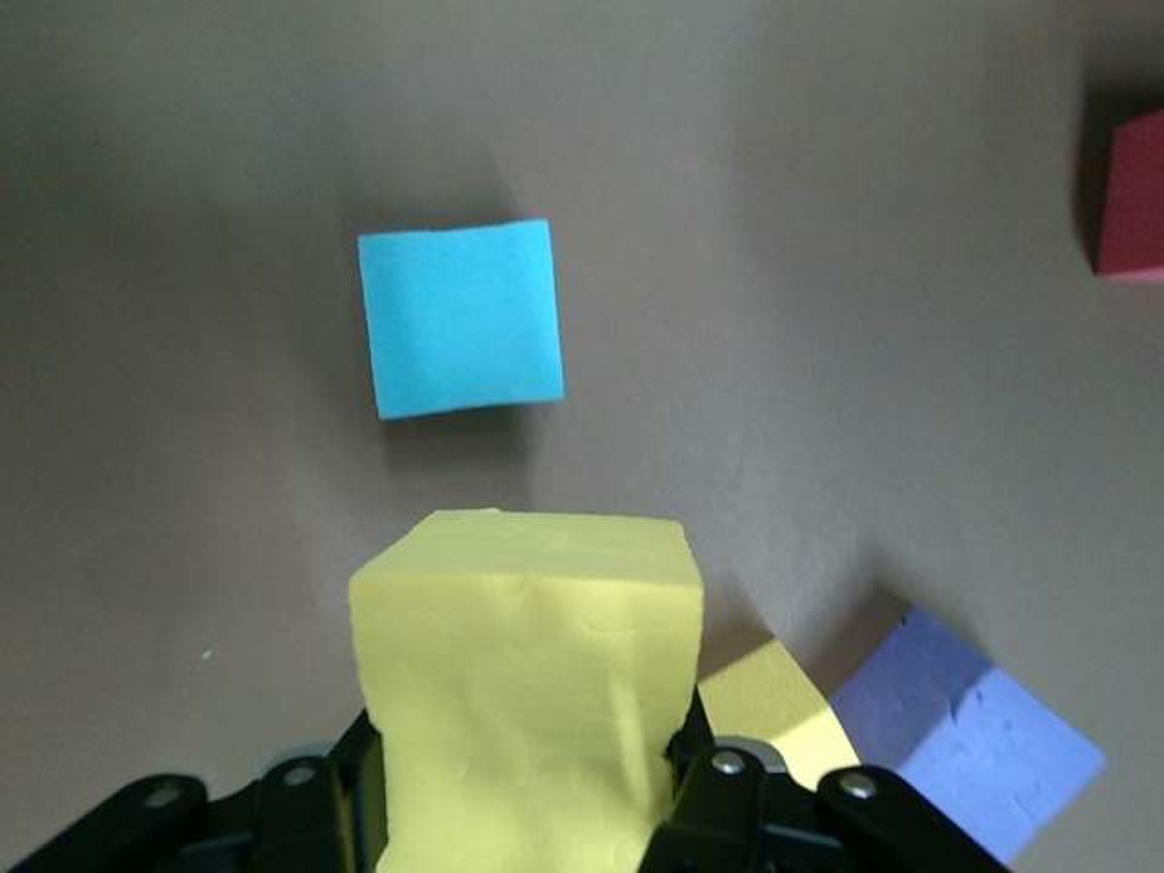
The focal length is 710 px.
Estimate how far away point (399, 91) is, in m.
0.275
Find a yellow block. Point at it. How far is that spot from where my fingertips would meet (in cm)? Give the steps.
Where the fingertips would meet: pixel (539, 695), depth ≈ 16.4 cm
Yellow block: pixel (528, 644), depth ≈ 12.7 cm
Ahead = object depth - fingertip depth = 12.7 - 16.4 = -3.7 cm
Right of the fingertips ≈ 0.0 cm
Down from the fingertips ≈ -2.3 cm
Straight-line distance = sqrt(ahead^2 + right^2 + down^2) = sqrt((-3.7)^2 + 0.0^2 + (-2.3)^2) = 4.4 cm
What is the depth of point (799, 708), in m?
0.262
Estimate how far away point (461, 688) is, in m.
0.128
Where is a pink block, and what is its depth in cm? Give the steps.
Position in the image: (1133, 217)
Edges: (1130, 122), (1130, 279)
Apparent span = 279 - 122 = 157 px
True span ≈ 6.3 cm
Depth = focal length * true span / apparent span = 710 * 6.3 / 157 = 28.5 cm
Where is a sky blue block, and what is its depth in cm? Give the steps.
Position in the image: (459, 301)
Edges: (368, 327), (554, 309)
Apparent span = sqrt((554 - 368)^2 + (327 - 309)^2) = 187 px
True span ≈ 6.1 cm
Depth = focal length * true span / apparent span = 710 * 6.1 / 187 = 23.2 cm
